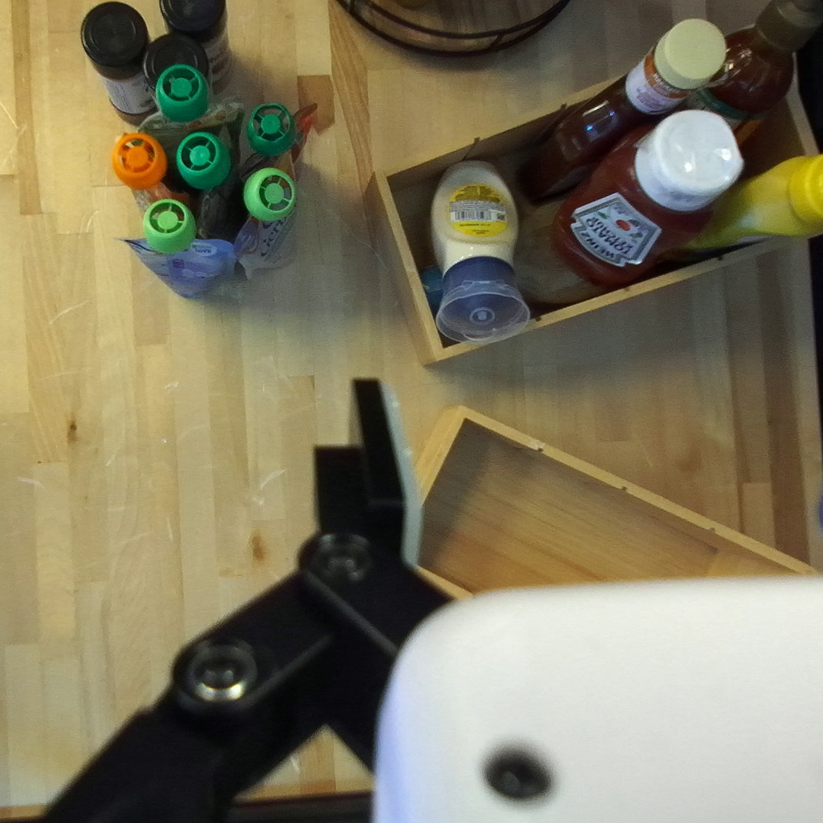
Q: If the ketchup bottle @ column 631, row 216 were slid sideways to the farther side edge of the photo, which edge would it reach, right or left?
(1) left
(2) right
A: 1
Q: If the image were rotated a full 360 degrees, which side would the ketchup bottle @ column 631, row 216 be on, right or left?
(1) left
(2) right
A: 2
